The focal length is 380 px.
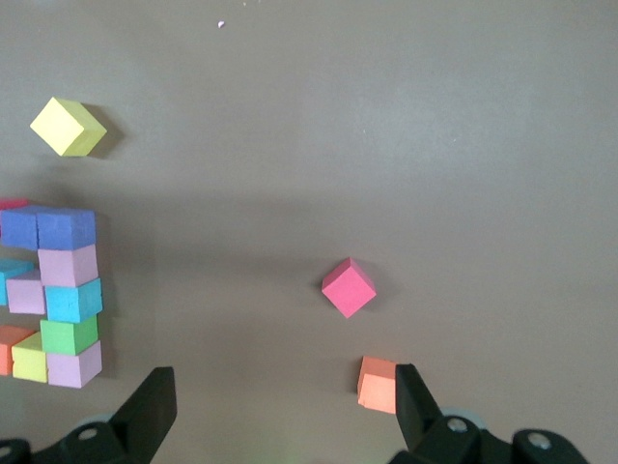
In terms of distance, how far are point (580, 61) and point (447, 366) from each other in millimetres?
509

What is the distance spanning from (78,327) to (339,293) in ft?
1.472

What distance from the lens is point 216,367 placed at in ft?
2.226

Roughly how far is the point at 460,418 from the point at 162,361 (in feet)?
2.243

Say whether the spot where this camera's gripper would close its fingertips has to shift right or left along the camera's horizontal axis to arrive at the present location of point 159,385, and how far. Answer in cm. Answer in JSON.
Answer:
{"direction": "left", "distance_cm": 4.4}

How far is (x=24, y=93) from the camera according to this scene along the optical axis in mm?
614

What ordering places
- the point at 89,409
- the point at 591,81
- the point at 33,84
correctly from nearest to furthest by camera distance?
the point at 591,81, the point at 33,84, the point at 89,409

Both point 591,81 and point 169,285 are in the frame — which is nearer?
point 591,81

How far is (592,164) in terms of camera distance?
55.4cm

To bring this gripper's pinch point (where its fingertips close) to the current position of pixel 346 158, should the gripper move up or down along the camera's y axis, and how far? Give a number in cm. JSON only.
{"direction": "up", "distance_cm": 17.8}

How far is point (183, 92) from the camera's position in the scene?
23.24 inches

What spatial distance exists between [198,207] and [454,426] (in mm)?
576

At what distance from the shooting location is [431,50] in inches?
21.48

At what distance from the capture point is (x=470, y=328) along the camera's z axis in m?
0.619

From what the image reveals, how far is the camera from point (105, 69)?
0.595 m

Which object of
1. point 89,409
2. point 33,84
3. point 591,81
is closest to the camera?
point 591,81

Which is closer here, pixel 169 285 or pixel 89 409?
pixel 169 285

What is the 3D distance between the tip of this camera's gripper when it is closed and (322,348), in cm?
50.8

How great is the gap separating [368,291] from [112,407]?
1.820 feet

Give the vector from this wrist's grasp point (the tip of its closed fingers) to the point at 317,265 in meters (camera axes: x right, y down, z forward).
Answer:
(0.021, -0.007, 0.460)

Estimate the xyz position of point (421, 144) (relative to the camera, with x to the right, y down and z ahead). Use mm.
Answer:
(169, -136, 572)

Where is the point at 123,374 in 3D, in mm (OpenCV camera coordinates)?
(-355, 266, 701)

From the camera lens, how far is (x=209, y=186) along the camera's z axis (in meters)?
0.615

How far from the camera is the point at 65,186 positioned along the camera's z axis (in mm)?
639

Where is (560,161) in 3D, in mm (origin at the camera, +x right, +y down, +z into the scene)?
(375, -108, 557)

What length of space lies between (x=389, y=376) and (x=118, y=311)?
1.611 ft

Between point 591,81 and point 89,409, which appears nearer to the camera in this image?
point 591,81
